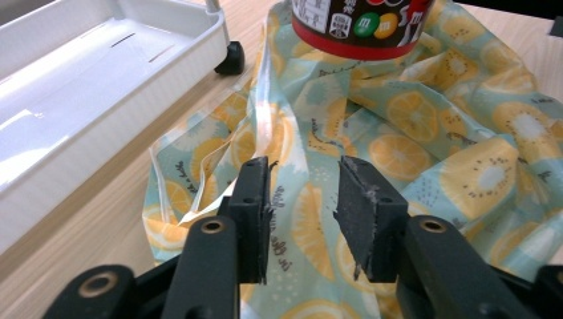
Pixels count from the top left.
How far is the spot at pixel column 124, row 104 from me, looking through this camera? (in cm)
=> 20.4cm
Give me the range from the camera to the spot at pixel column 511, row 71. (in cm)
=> 18.6cm
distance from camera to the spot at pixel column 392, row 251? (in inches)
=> 3.0in
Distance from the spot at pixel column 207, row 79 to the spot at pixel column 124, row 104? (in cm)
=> 13.3cm
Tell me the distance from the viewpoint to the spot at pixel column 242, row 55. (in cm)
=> 31.4cm
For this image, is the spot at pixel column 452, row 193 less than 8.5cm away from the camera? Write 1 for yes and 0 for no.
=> 0
